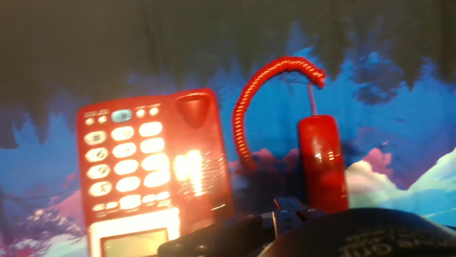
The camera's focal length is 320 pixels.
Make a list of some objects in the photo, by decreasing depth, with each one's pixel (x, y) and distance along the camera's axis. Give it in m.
1. red coiled cord: [316, 76], 0.387 m
2. red telephone handset: [320, 151], 0.379 m
3. red telephone handset: [154, 170], 0.359 m

